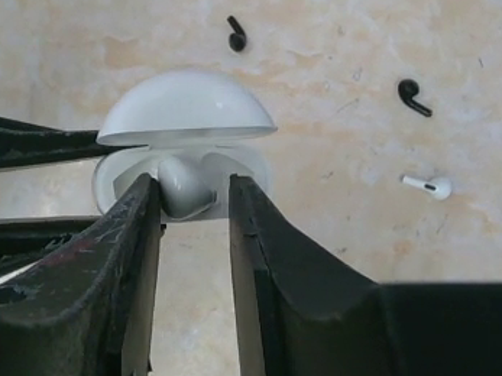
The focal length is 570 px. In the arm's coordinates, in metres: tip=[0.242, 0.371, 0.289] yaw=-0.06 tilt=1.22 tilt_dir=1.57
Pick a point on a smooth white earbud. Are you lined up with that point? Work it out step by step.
Smooth white earbud: at (188, 195)
Where the gripper would land if it went straight down: (198, 184)
Gap right in the picture: about -0.002 m
Gap up in the picture: about -0.003 m
Picture right, in the arm's axes = (cos(yaw), sin(yaw)) = (cos(-0.06), sin(-0.06)) = (0.998, -0.060)
Picture up, in the arm's axes = (-sin(yaw), cos(yaw)) = (0.060, 0.998)
Move = gap right * picture right + gap up * picture up = -0.002 * (0.998, -0.060) + (-0.003) * (0.060, 0.998) = (-0.002, -0.003) m
Target = tip + move = (0.242, 0.371) + (-0.002, -0.003) = (0.240, 0.368) m
Length of the move = sqrt((-0.002)^2 + (-0.003)^2) = 0.004 m
Lined up (within 0.02 m)? 0.004 < 0.02, so yes
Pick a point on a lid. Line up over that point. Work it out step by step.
Lid: at (181, 106)
Where the gripper would land if it went straight down: (198, 184)
Gap right in the picture: about -0.003 m
Gap up in the picture: about 0.018 m
Picture right, in the arm's axes = (cos(yaw), sin(yaw)) = (cos(-0.06), sin(-0.06)) = (0.998, -0.060)
Picture up, in the arm's axes = (-sin(yaw), cos(yaw)) = (0.060, 0.998)
Move = gap right * picture right + gap up * picture up = -0.003 * (0.998, -0.060) + 0.018 * (0.060, 0.998) = (-0.002, 0.018) m
Target = tip + move = (0.242, 0.371) + (-0.002, 0.018) = (0.240, 0.389) m
Length of the move = sqrt((-0.002)^2 + 0.018^2) = 0.018 m
Lined up already (within 0.02 m)? 0.018 < 0.02, so yes
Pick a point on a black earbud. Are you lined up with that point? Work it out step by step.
Black earbud: at (410, 88)
Where the gripper would land if it went straight down: (198, 184)
Gap right in the picture: about 0.117 m
Gap up in the picture: about 0.123 m
Picture right, in the arm's axes = (cos(yaw), sin(yaw)) = (cos(-0.06), sin(-0.06)) = (0.998, -0.060)
Picture up, in the arm's axes = (-sin(yaw), cos(yaw)) = (0.060, 0.998)
Move = gap right * picture right + gap up * picture up = 0.117 * (0.998, -0.060) + 0.123 * (0.060, 0.998) = (0.124, 0.116) m
Target = tip + move = (0.242, 0.371) + (0.124, 0.116) = (0.366, 0.487) m
Length of the move = sqrt(0.124^2 + 0.116^2) = 0.170 m
Lined up (within 0.02 m)? 0.170 >= 0.02, so no
